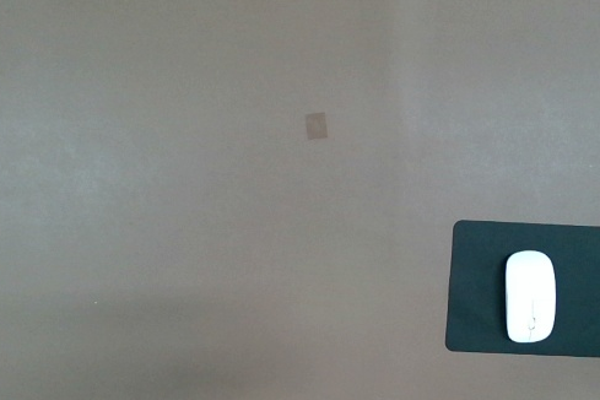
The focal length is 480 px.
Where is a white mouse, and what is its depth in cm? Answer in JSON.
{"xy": [529, 277], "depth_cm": 55.9}
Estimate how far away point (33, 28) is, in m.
0.546
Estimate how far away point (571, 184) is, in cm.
56.6
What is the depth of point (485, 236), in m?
0.574
